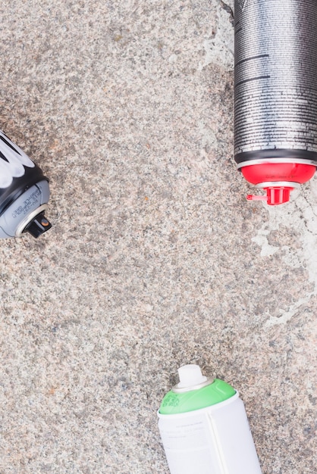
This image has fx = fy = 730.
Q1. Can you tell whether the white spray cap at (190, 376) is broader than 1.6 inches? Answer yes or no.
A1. no

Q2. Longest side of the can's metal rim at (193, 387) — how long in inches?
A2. ~1.3 inches

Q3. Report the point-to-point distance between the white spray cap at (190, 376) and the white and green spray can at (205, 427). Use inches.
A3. ~1.6 inches

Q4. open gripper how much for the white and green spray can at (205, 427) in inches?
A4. ~2.8 inches

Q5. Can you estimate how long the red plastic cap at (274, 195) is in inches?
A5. ~1.4 inches

